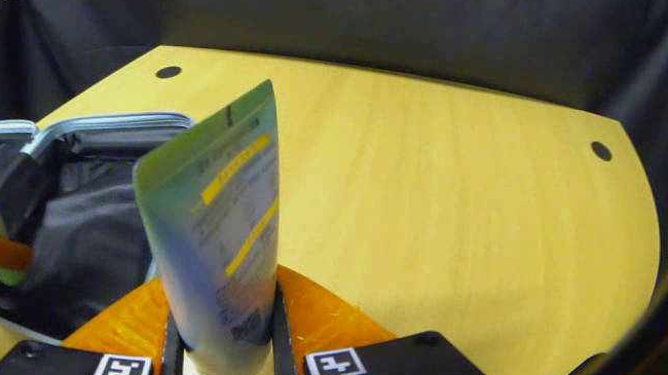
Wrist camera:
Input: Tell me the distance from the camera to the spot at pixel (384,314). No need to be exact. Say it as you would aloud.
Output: Thirty centimetres
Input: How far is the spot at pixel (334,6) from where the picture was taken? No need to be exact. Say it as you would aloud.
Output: Fifty-one centimetres
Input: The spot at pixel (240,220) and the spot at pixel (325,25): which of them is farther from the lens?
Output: The spot at pixel (325,25)
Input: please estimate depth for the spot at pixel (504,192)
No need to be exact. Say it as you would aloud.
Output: Forty-one centimetres
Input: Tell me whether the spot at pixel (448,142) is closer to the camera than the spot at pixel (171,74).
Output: Yep
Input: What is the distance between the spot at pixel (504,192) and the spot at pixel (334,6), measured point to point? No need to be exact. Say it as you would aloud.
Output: Forty-four centimetres
